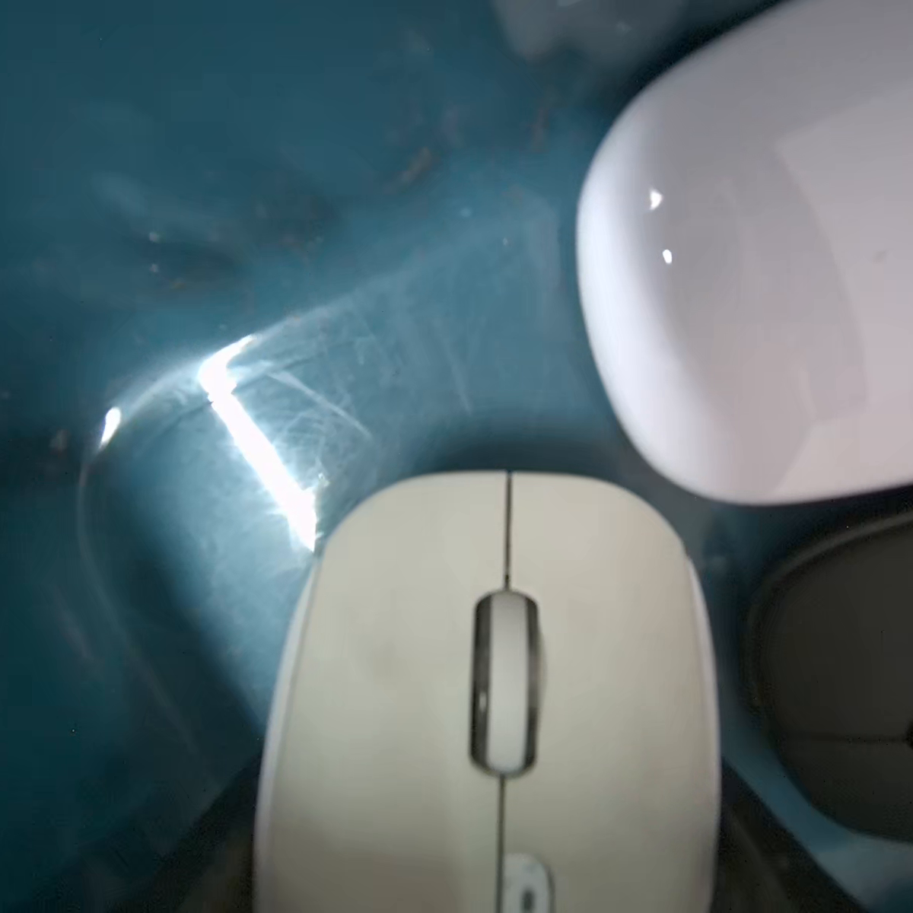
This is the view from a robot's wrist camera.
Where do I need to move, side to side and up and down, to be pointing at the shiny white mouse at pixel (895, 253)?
0.055 meters right / 0.079 meters up

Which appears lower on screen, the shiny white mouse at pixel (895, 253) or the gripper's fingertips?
the gripper's fingertips

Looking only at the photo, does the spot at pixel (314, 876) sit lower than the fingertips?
yes

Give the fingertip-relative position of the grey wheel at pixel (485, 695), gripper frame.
0.001 meters left / 0.028 meters up / 0.014 meters back

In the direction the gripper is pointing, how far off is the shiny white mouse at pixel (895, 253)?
roughly 0.012 meters

